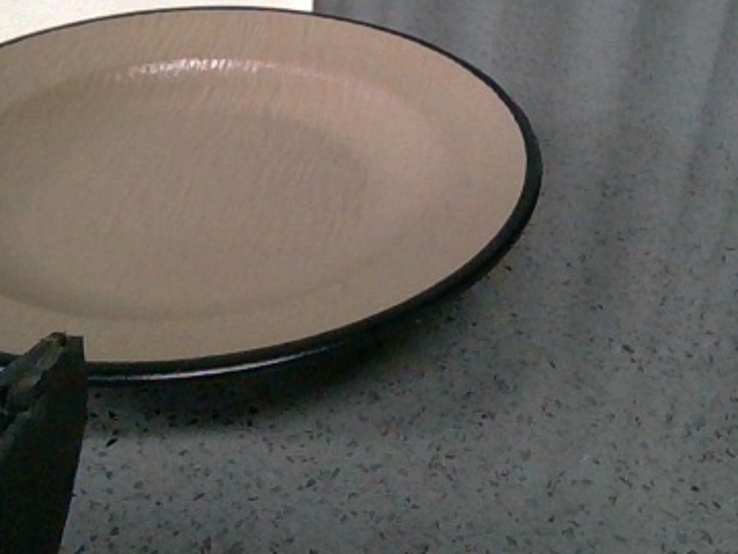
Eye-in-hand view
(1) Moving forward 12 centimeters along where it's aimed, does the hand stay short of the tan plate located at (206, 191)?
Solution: yes
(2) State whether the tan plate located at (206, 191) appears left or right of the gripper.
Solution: left
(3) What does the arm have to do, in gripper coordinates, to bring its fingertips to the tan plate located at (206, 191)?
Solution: 5.4 centimeters left, then 8.3 centimeters down, then 17.6 centimeters forward
